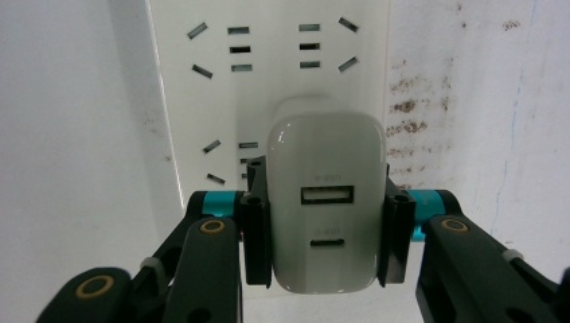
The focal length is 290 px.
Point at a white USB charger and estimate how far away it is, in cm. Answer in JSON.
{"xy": [326, 214], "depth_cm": 7.7}
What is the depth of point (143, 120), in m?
0.138
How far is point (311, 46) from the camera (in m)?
0.106
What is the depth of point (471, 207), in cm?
16.6
